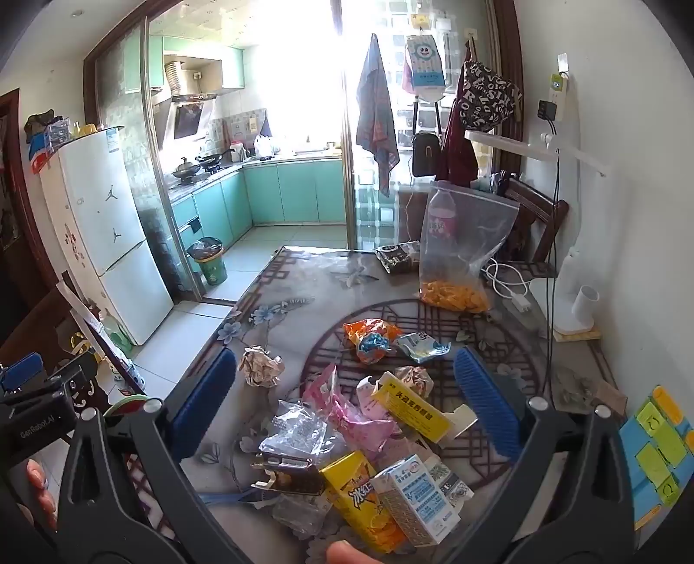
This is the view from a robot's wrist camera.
Going by depth from the camera, is the surface at (260, 120) the nearer one relative to the surface at (489, 398)? Reply YES or NO.

NO

What's the camera's distance to the surface at (277, 73) in centimetres?

245

Is the surface at (224, 174) further away from the camera than the surface at (419, 187)? Reply YES or NO.

YES

Is the surface at (394, 309) at less than 90 centimeters from the camera? Reply YES or NO.

YES

The surface at (224, 174) and the surface at (394, 309): distance in centimetres?

245

What depth does the camera see the surface at (347, 434) at in centimetres?

28

Straight-line distance, the surface at (277, 73) to the surface at (347, 434) in centimetres?

345

